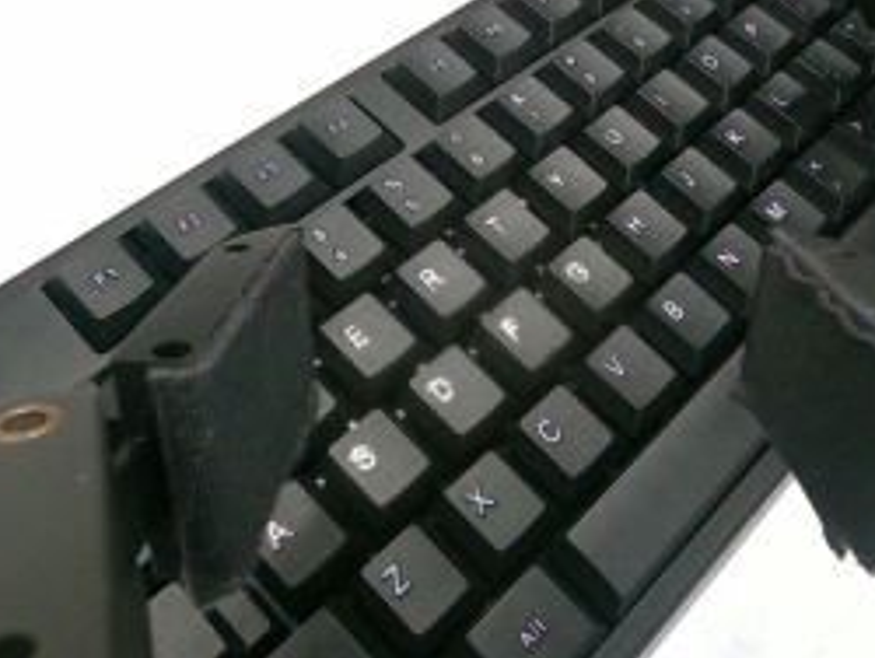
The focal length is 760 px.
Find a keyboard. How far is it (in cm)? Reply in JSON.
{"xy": [544, 176], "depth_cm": 16.2}
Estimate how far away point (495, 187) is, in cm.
16.3
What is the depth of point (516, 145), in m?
0.170
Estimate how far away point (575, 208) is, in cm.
15.9
